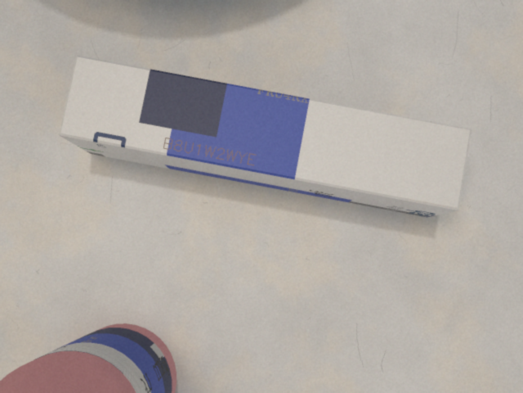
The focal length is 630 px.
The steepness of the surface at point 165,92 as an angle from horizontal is 0 deg.
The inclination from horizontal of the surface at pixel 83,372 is 68 deg.
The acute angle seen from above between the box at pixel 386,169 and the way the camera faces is 81 deg.
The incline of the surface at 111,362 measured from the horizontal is 89 deg.
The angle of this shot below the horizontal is 85 deg.
